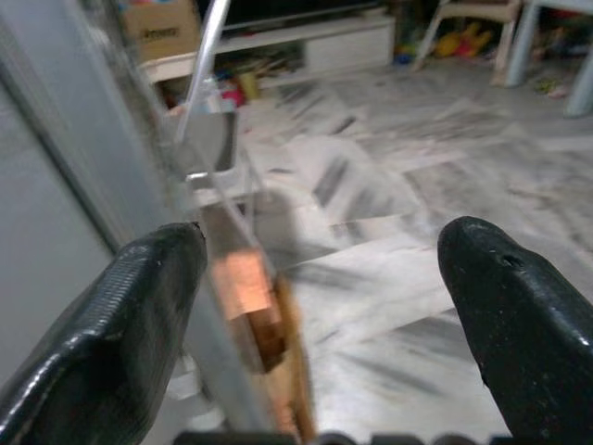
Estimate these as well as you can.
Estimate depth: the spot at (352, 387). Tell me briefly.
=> 87.3 cm or so.
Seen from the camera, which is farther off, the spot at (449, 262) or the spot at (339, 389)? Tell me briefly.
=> The spot at (339, 389) is deeper.
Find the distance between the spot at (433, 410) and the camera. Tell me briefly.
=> Looks like 82.2 cm.
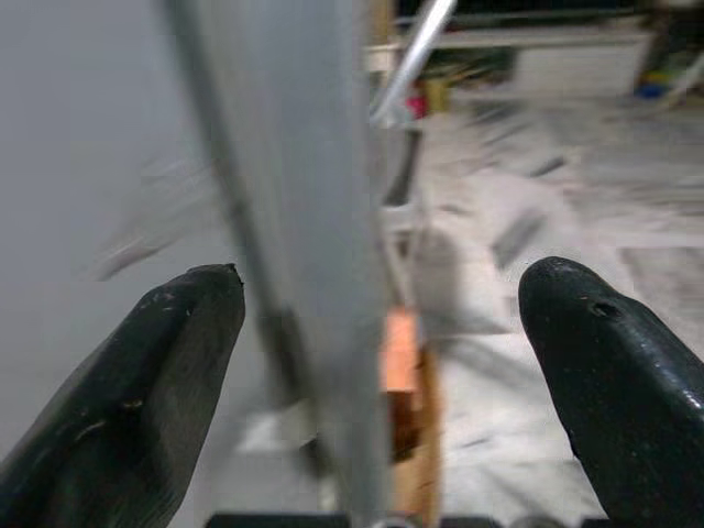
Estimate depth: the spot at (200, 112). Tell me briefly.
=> 11.0 cm or so.
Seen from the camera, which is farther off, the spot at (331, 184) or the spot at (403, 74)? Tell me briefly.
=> The spot at (403, 74) is deeper.
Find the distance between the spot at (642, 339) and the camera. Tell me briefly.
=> Looks like 6.6 cm.
